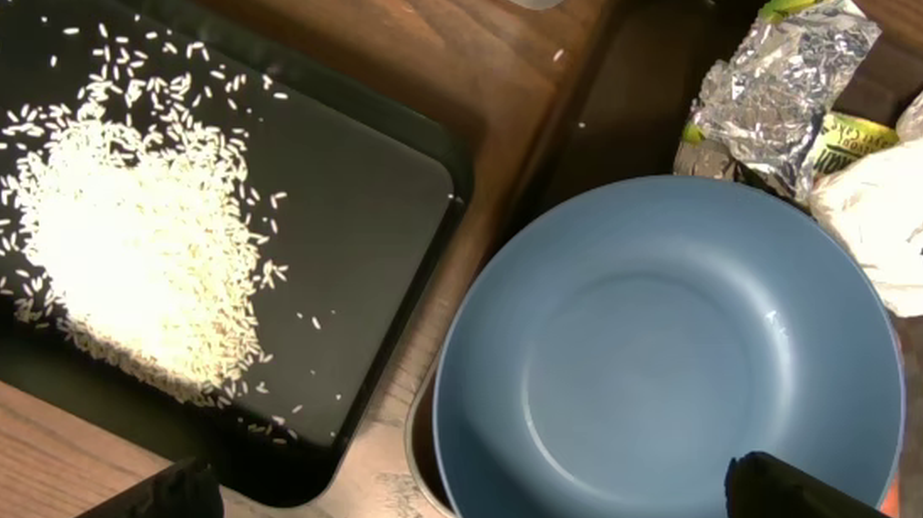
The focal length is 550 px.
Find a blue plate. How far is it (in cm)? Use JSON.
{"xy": [670, 341], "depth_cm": 27.7}
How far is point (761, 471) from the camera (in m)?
0.087
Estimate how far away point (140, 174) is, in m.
0.272
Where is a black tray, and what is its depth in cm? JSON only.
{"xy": [367, 162], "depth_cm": 27.3}
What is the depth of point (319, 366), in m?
0.280
